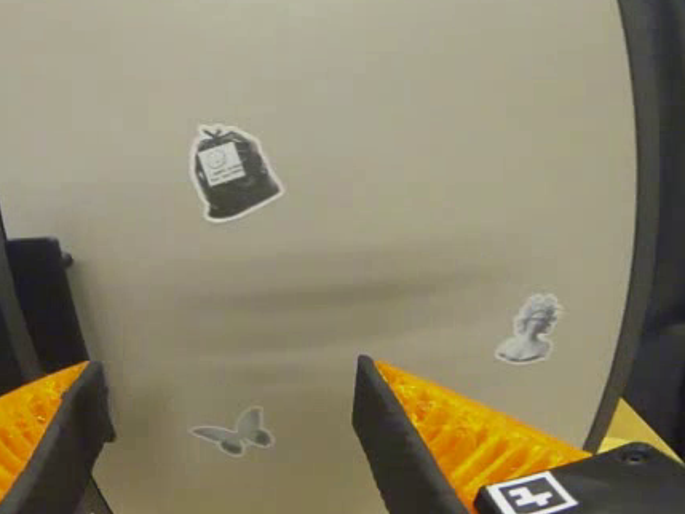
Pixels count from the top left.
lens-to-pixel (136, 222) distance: 24.8 cm.
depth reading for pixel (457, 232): 26.7 cm.
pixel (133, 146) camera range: 23.4 cm.
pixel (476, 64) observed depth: 23.5 cm.
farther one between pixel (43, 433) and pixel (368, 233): Pixel (368, 233).
